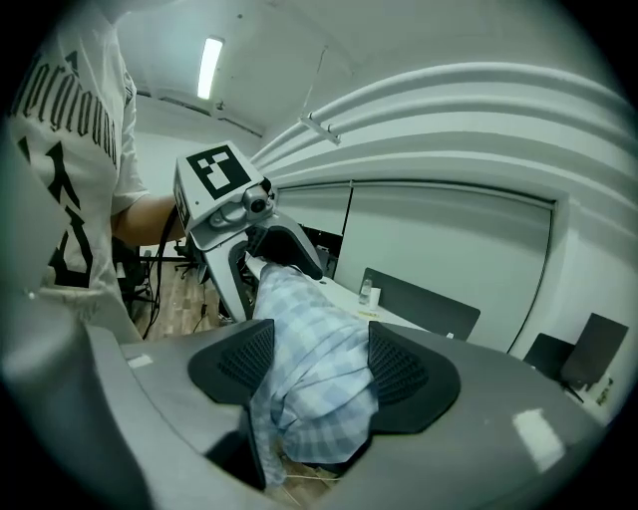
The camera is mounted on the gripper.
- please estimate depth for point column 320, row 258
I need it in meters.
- 1.45 m
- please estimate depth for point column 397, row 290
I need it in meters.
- 0.92 m
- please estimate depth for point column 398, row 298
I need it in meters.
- 0.91 m
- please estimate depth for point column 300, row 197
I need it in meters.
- 2.20 m
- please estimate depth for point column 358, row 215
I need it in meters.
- 1.48 m
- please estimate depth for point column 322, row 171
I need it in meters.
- 1.58 m
